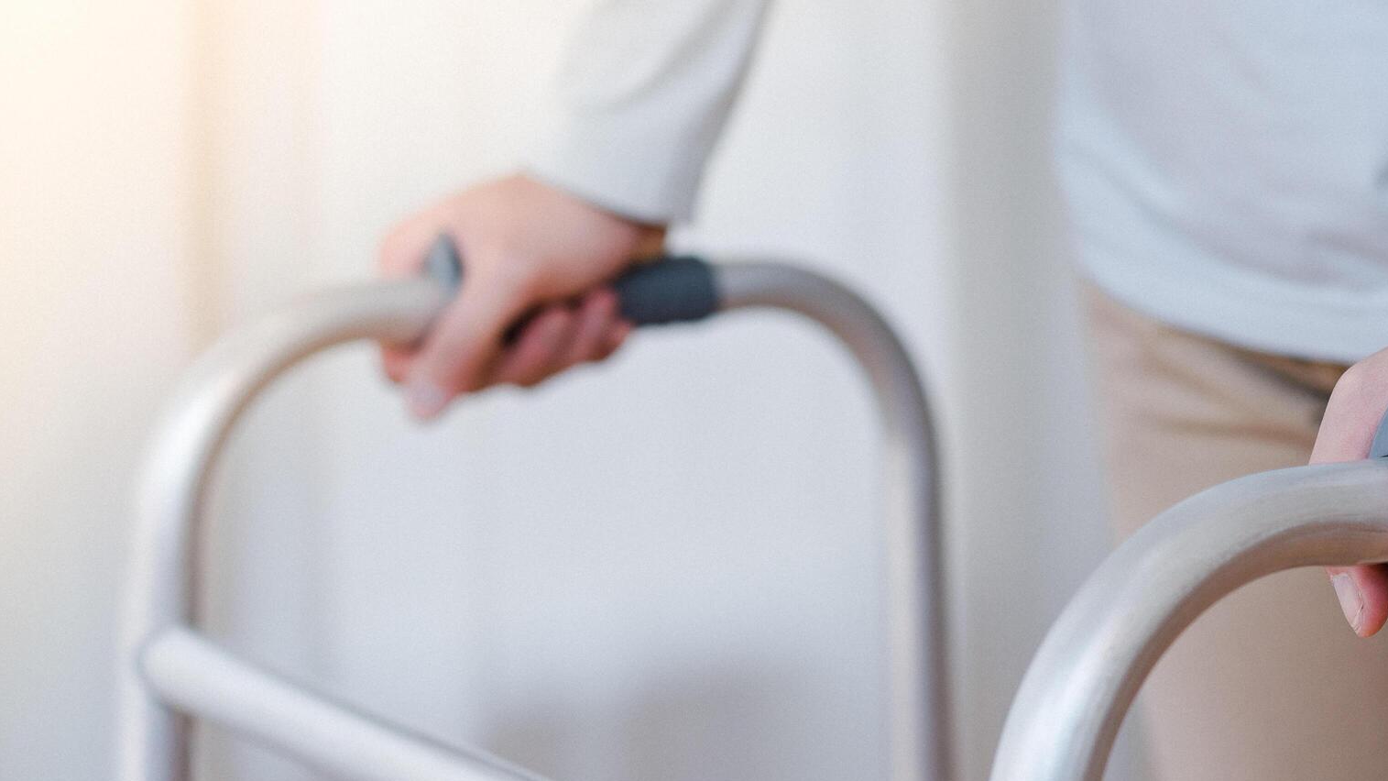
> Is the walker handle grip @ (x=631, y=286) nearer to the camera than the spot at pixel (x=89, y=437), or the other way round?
the walker handle grip @ (x=631, y=286)
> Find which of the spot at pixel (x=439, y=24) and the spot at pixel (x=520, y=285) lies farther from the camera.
the spot at pixel (x=439, y=24)
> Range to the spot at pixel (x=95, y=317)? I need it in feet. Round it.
4ft
